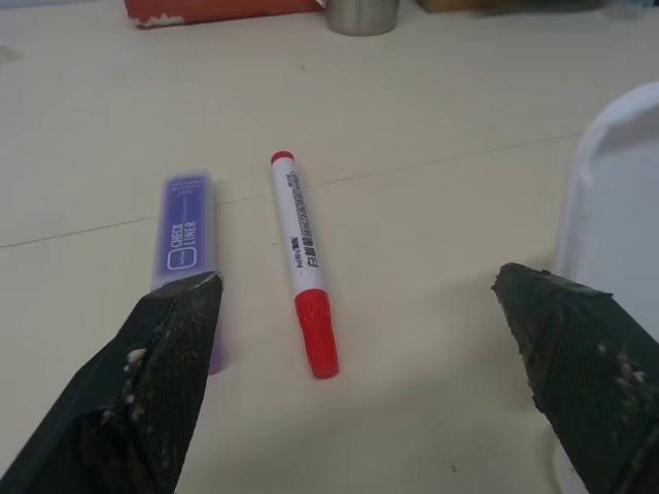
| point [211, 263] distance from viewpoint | 19.4 cm |
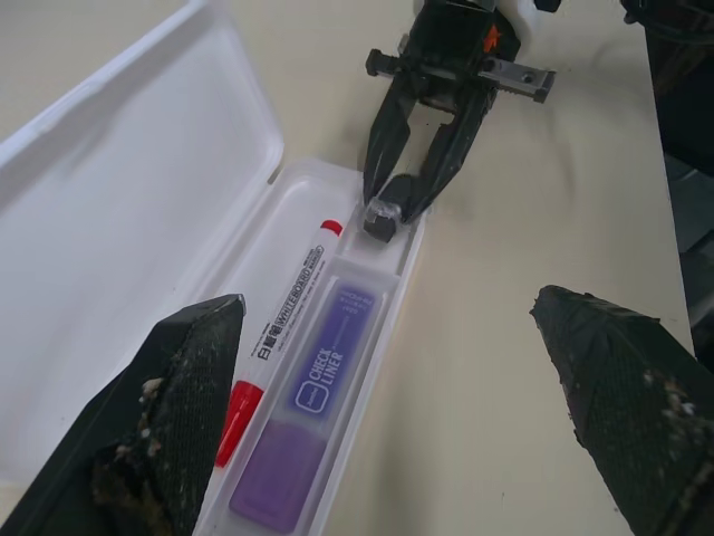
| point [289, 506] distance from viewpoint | 16.9 cm |
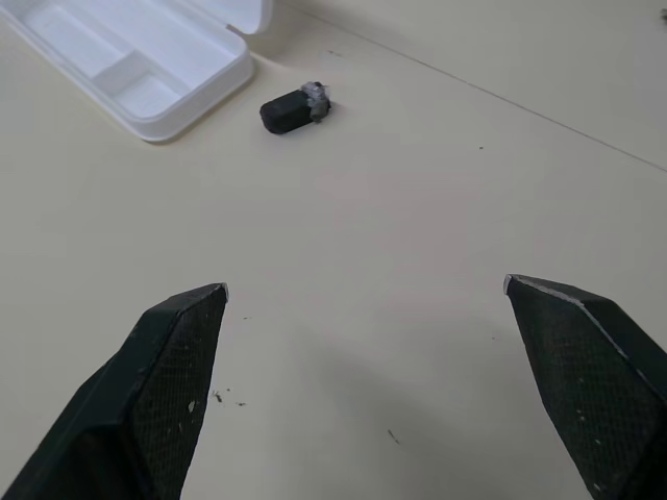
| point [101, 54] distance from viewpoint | 28.4 cm |
